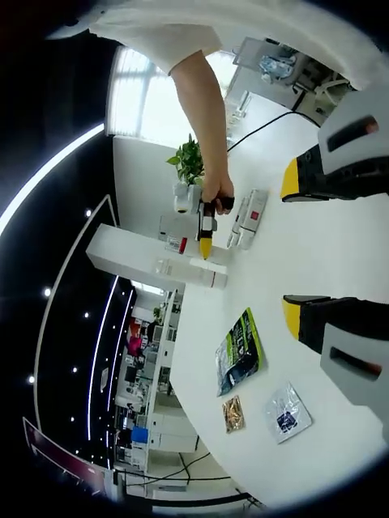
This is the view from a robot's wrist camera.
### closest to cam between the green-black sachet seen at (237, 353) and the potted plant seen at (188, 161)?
The green-black sachet

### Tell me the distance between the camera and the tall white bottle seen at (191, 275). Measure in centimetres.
About 39.8 cm

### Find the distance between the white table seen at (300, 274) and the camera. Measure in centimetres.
About 17.0 cm

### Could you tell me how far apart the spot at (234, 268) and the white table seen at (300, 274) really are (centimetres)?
About 21.6 cm

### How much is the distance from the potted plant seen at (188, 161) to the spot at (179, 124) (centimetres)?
About 159.8 cm

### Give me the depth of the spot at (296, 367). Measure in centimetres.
About 12.1 cm

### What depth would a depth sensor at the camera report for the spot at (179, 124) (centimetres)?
About 196.4 cm

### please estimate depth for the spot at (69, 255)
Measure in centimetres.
About 213.7 cm

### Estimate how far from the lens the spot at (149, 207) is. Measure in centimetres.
About 337.1 cm

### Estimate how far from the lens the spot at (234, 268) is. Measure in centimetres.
About 38.2 cm

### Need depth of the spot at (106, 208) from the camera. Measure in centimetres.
About 313.9 cm

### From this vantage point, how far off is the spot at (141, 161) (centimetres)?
About 249.9 cm

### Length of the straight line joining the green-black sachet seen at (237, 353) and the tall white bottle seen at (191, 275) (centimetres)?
About 21.0 cm

